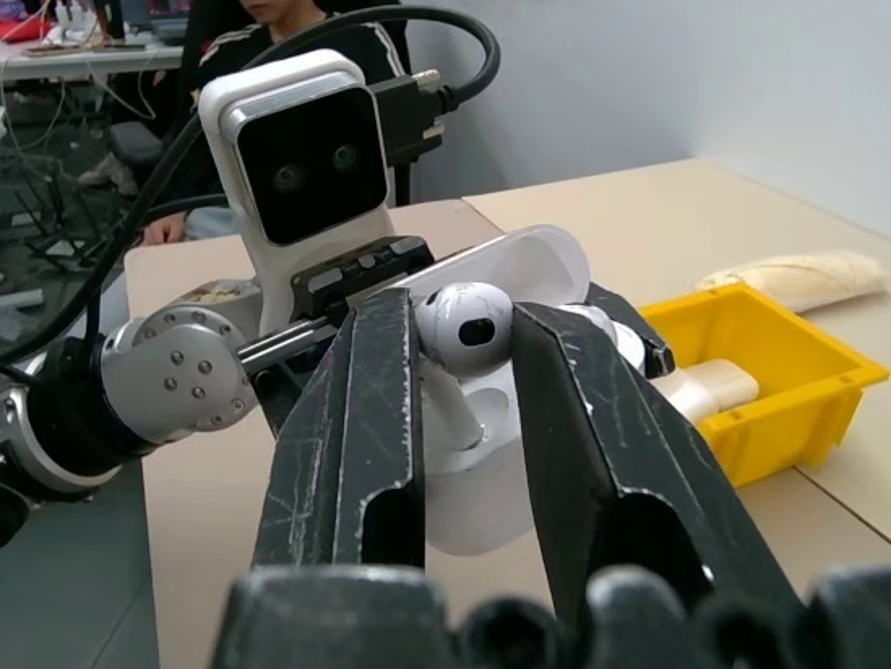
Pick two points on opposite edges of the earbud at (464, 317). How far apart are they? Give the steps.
Actual size ≈ 1.5 cm
Opposite edges: (464, 283), (464, 377)
Size in pixels = 377 − 283 = 94 px
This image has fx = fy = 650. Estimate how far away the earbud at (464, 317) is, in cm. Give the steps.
Depth = focal length × actual size ÷ size in pixels = 650 × 1.5 ÷ 94 = 10.4 cm
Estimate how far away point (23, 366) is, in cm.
28.2
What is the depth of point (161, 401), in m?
0.26
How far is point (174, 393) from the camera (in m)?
0.26
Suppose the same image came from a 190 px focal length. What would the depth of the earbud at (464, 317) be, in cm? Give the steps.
Depth = focal length × actual size ÷ size in pixels = 190 × 1.5 ÷ 94 = 3.0 cm
